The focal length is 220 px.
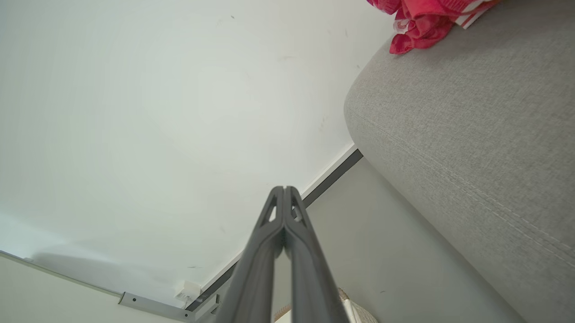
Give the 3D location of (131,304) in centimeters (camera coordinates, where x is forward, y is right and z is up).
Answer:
(82.1, -60.0, -49.0)

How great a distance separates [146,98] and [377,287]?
0.797 meters

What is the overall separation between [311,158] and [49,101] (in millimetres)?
796

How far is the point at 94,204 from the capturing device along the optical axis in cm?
76.3

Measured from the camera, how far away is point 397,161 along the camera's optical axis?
0.292 m

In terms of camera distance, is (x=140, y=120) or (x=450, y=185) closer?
(x=450, y=185)

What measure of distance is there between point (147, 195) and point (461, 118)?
88.4 cm

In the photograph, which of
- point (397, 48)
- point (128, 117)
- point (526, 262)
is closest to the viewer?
point (526, 262)

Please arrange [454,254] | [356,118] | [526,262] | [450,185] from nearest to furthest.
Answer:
[526,262], [450,185], [356,118], [454,254]

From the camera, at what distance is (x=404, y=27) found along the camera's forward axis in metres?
0.296

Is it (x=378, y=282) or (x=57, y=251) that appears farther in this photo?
(x=57, y=251)

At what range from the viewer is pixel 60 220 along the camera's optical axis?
30.59 inches

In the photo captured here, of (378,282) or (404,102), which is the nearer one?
(404,102)

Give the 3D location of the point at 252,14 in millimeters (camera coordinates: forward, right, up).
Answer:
(546, -88, 417)

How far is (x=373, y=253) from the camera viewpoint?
582 mm

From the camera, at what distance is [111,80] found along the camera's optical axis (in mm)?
577

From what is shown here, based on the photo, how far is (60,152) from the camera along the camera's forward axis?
2.147 feet

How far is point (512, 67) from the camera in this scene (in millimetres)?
177

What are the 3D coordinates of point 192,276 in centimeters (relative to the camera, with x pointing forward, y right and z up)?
(103.1, -44.6, -46.6)

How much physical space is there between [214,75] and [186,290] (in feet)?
3.104

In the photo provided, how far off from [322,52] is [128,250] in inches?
41.21

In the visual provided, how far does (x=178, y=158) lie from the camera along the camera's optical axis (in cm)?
72.0

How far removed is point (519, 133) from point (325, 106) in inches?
22.57
